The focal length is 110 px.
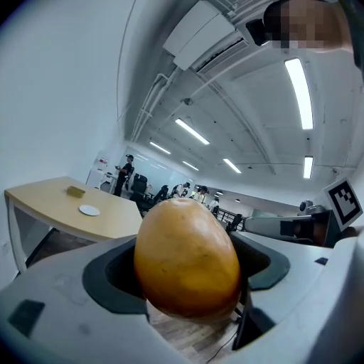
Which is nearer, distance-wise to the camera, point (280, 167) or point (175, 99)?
point (175, 99)

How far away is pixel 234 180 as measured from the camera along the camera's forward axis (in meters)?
4.979

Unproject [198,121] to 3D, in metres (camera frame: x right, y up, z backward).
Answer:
(0.528, 2.091, -3.365)

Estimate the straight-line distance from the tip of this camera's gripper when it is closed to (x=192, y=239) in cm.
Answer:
6.2

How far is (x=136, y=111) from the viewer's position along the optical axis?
3366mm

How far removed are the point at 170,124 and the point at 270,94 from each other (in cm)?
369.7

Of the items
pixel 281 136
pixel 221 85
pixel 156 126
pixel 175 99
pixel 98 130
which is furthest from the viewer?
pixel 156 126

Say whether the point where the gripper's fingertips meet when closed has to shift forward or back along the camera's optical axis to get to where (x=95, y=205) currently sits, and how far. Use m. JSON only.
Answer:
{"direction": "forward", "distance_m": 0.645}

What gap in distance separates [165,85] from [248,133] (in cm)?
234.4

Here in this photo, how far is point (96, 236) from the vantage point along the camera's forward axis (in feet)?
1.499

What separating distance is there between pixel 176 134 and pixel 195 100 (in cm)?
248.9

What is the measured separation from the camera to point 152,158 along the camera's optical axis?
558.0 centimetres

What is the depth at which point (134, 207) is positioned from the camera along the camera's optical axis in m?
1.214

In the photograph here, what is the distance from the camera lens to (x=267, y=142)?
2557 millimetres

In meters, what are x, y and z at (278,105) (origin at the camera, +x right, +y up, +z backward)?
(1.923, 1.582, -1.403)

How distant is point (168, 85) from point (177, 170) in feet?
15.165

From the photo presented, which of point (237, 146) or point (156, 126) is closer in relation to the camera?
point (237, 146)

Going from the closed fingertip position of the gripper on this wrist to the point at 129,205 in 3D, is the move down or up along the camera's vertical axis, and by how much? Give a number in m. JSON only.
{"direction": "down", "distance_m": 0.223}

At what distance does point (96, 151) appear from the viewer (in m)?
1.779

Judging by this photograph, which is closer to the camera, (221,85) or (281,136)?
(221,85)

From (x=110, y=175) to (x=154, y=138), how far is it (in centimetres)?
334.8

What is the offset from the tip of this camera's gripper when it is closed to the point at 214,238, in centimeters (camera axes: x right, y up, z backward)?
(0.3, 2.1, 5.5)

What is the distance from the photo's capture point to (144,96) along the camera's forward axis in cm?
259.9

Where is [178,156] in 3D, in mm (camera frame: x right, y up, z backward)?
(-190, 1445, -6048)

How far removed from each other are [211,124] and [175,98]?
1.407m

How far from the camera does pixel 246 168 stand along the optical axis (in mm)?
4749

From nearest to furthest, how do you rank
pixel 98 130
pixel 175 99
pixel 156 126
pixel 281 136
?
pixel 98 130, pixel 281 136, pixel 175 99, pixel 156 126
